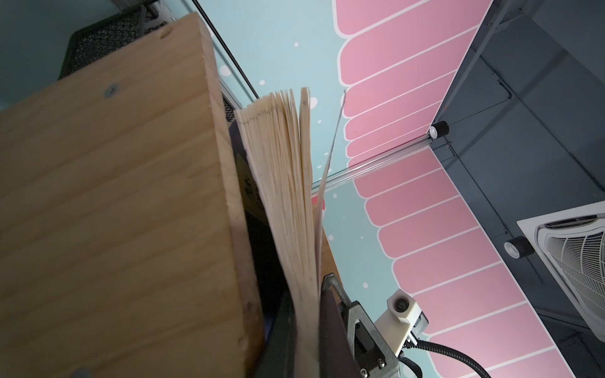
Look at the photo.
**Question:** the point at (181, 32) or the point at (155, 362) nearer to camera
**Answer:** point at (155, 362)

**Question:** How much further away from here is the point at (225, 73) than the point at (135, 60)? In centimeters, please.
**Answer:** 20.4

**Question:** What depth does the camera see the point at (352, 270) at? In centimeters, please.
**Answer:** 71.9

